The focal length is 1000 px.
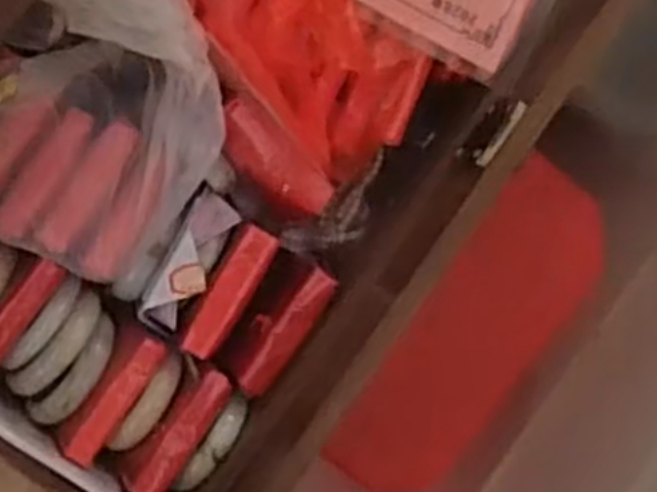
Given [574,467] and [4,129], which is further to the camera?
[574,467]

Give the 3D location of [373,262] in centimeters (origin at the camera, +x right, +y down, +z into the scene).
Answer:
(2.4, 0.9, 56.3)

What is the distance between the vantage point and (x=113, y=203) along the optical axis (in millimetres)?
519

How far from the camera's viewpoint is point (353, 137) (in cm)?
54.2

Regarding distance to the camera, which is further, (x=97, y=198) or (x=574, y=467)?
(x=574, y=467)

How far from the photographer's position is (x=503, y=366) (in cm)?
76.6

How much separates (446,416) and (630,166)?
33.9cm

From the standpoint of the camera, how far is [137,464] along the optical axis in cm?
54.8

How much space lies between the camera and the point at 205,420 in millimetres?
554

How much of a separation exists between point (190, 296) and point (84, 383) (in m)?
0.075

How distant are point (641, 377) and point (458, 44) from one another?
0.340 metres

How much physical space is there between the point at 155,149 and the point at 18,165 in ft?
0.240

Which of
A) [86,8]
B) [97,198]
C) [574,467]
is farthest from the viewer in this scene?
[574,467]

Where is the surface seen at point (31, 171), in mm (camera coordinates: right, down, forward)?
(-156, -39, 510)

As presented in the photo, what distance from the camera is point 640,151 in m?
0.967

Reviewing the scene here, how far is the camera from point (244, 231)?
0.544 m

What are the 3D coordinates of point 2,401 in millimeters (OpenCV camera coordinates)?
(-182, 87, 543)

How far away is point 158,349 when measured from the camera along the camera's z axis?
1.767 feet

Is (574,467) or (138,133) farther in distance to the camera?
(574,467)

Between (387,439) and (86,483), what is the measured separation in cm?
30.5

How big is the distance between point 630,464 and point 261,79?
0.412 m

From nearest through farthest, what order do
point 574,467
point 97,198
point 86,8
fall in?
point 86,8
point 97,198
point 574,467

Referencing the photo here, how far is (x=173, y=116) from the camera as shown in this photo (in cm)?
51.4
